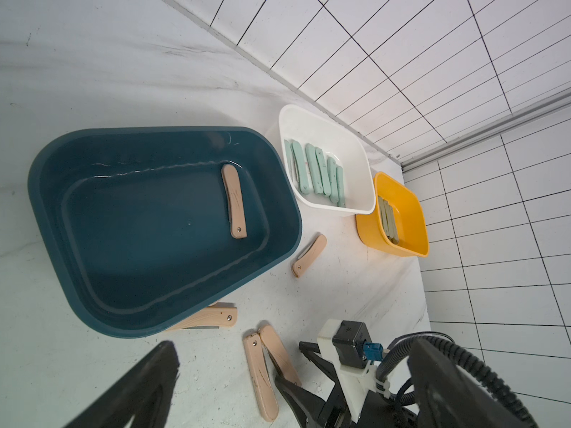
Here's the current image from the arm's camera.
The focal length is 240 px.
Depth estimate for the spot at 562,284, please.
55 centimeters.
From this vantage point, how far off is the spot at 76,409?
20 centimeters.
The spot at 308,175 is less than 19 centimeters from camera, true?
Nope.
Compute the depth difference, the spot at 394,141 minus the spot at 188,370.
50 centimeters.
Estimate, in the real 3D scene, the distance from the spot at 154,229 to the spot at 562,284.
85 centimeters.
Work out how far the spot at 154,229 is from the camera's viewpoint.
26 centimeters.
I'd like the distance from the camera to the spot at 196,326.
27 centimeters.
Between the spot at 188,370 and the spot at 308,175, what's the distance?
34 centimeters.
